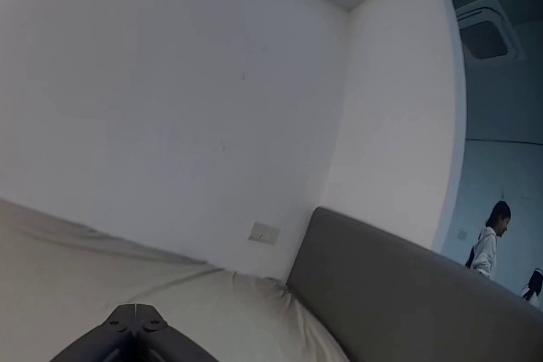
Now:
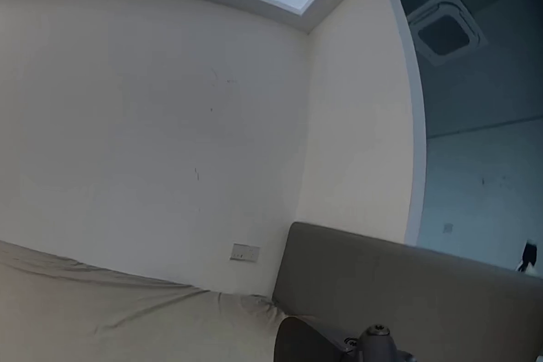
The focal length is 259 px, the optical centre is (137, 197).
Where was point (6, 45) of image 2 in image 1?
[25, 1]
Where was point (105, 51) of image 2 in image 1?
[132, 9]
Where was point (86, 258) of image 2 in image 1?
[100, 225]
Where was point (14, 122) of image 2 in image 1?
[31, 80]
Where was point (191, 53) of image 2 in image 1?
[224, 17]
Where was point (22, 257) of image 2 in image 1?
[34, 222]
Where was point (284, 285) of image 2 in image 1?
[300, 271]
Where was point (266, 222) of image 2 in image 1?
[290, 203]
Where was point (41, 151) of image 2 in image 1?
[59, 111]
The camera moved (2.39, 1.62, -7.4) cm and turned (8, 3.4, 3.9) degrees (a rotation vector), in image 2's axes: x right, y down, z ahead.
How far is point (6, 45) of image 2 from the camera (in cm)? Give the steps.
In image 1: (25, 1)
Lens distortion: too large to triangulate
Depth ≈ 147.0 cm
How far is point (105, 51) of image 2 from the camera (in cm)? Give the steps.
In image 1: (132, 9)
Lens distortion: too large to triangulate
Depth ≈ 144.9 cm
